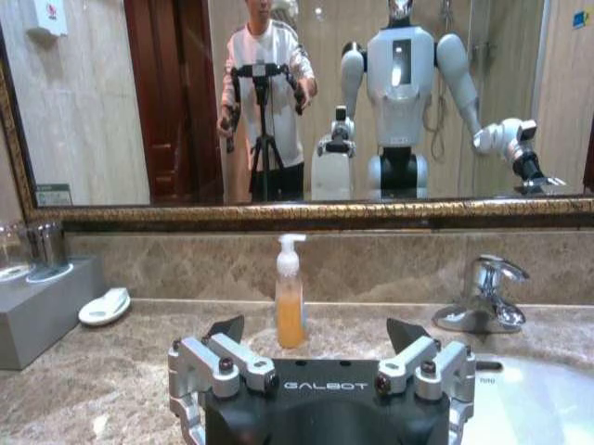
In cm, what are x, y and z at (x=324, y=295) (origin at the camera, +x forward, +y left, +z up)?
(66.0, -4.7, -11.4)

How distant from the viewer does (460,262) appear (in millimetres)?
615

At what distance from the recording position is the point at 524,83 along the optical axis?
7.009 feet

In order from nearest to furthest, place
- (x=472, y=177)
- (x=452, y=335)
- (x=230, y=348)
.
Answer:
(x=230, y=348)
(x=452, y=335)
(x=472, y=177)

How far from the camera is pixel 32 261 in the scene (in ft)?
2.08

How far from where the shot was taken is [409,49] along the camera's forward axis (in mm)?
1205

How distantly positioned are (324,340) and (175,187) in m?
1.75

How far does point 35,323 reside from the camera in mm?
558

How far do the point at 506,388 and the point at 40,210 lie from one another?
1.02 metres

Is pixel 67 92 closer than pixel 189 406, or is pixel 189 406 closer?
pixel 189 406

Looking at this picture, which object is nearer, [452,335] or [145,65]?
[452,335]

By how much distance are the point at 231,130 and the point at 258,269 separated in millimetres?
1080

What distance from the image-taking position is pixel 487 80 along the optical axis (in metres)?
2.57

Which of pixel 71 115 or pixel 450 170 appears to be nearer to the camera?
pixel 71 115

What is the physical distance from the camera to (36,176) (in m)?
0.83

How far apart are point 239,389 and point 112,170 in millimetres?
1195

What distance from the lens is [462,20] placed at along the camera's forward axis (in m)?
2.57

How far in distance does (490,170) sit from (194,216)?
258.1 centimetres

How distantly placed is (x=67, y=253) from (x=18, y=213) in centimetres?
14.3

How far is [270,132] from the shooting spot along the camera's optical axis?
1664mm

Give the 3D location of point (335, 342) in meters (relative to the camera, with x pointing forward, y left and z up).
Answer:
(0.557, -0.061, -0.162)

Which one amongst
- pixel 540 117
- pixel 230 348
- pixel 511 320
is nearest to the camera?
pixel 230 348

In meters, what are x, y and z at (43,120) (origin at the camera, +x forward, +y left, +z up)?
(0.851, 0.742, 0.227)
